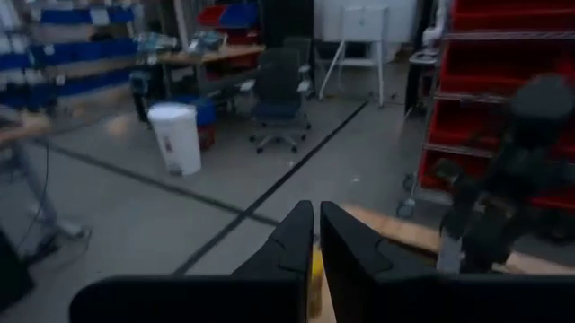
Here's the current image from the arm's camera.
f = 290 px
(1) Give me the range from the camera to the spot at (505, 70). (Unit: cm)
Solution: 164.4
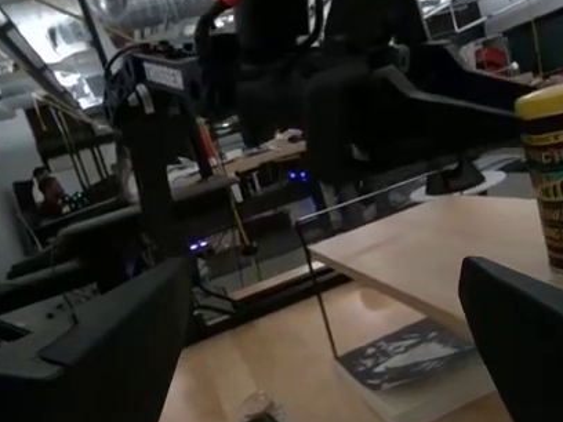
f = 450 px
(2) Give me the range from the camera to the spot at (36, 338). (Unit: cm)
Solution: 6.7
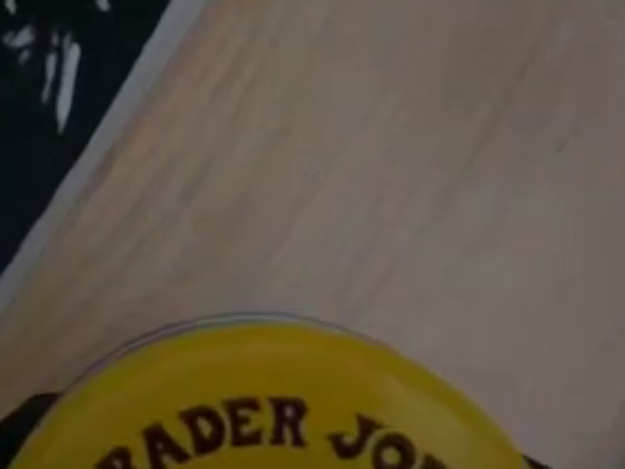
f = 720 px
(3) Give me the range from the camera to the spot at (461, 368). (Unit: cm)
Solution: 17.0
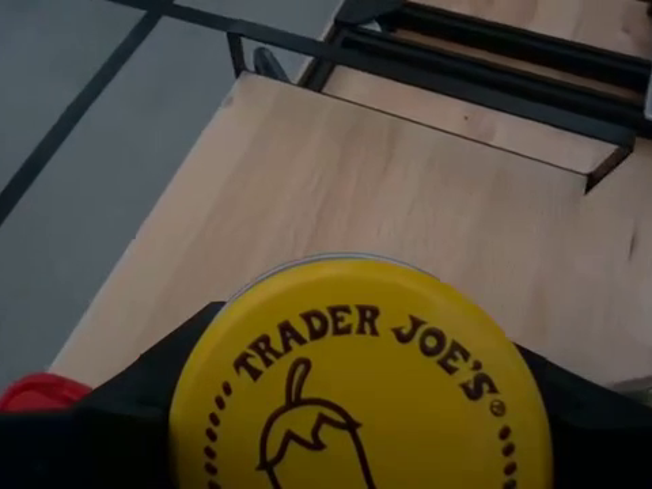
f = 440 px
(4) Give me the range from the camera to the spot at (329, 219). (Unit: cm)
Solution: 21.6
